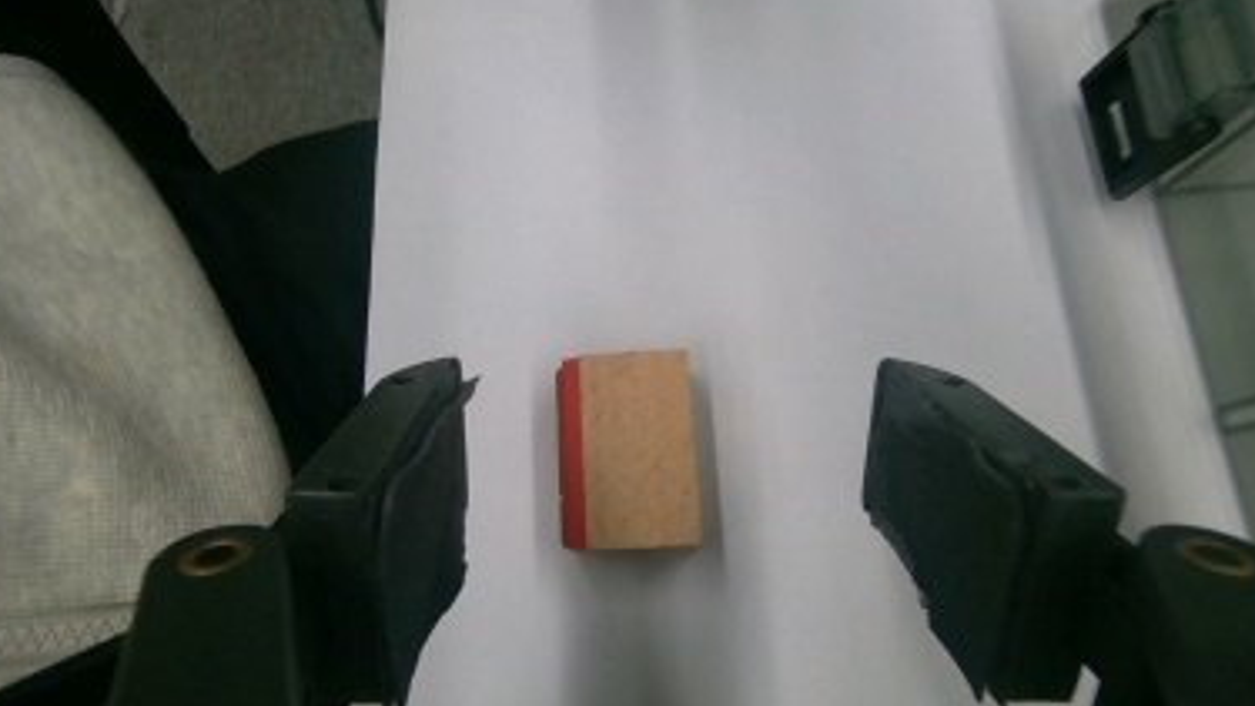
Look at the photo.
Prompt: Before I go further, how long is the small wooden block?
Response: 34 mm

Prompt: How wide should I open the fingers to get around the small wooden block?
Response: 24 mm

